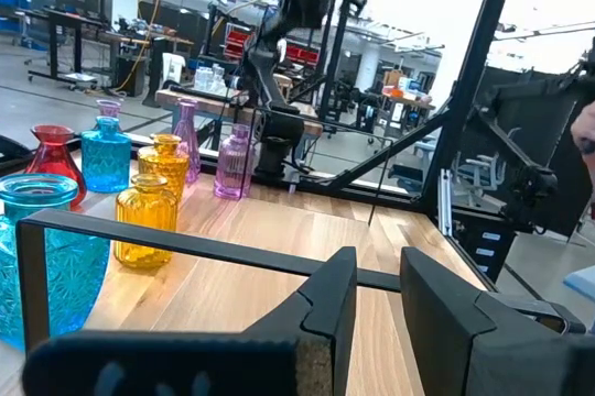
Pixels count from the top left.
Question: If they were exactly equal in size, which would fill less of the frame: the yellow vase at (x=145, y=204) or the round cyan vase at (x=33, y=191)?
Answer: The yellow vase.

Question: If the frame stays fixed, which way must the picture move to put the round cyan vase at (x=33, y=191) in the centre, left or right?
Answer: Right.

Question: Turning the photo 90 degrees so its right edge becomes the bottom, would the yellow vase at (x=145, y=204) be above or below the gripper?
Answer: Above.

Question: Which side of the gripper, from the camera's view, would a correct description put the round cyan vase at (x=33, y=191) on, right or left?
Answer: Left.

